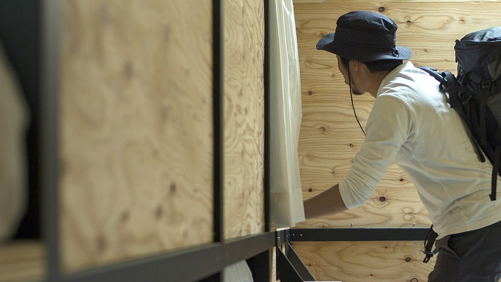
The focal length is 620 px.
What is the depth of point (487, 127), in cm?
229.7
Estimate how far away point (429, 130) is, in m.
2.251
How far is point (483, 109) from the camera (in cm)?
226.7
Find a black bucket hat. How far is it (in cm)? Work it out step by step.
Location: (364, 38)
Opposite edges: (321, 38), (409, 49)
Size in the image = √((409 - 321)² + (49 - 38)²) = 89 px
Physical size ≈ 33.9 cm
Depth = focal length · physical size / size in the image = 620 · 33.9 / 89 = 236.2 cm
